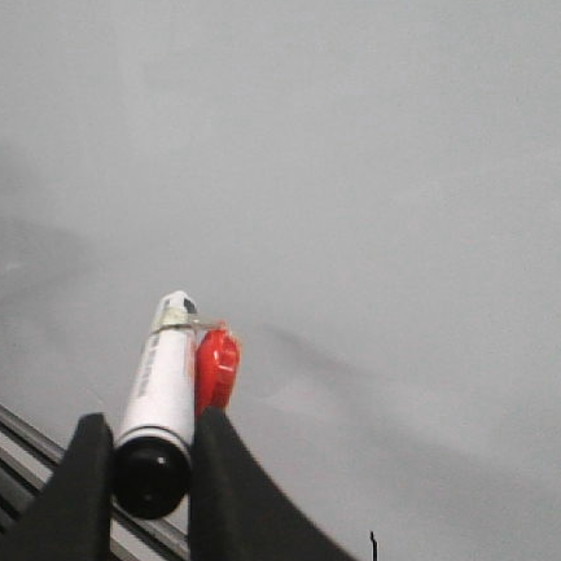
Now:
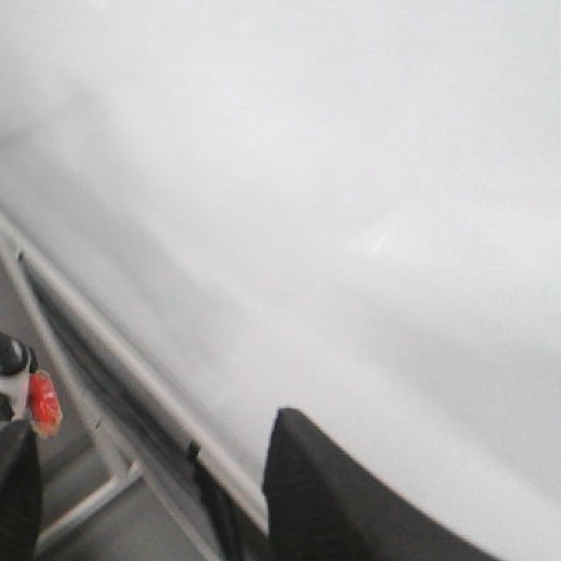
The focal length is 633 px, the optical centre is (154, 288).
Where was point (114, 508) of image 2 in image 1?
out of view
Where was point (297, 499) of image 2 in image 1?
on the gripper
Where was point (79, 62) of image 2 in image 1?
[48, 159]
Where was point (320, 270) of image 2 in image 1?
[245, 260]
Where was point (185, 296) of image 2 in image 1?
[126, 357]
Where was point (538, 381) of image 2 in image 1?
[408, 278]
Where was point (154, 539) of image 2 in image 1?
out of view
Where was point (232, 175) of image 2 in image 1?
[174, 204]
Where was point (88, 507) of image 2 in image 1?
out of view
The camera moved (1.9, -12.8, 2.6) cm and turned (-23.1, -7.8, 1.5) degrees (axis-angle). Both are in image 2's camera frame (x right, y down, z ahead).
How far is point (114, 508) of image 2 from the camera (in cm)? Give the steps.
Same point in image 1: out of view, so can't triangulate
Depth: about 137.4 cm
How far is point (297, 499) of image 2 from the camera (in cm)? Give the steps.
Same point in image 1: it moves with the camera, so can't triangulate
Depth: about 9.6 cm
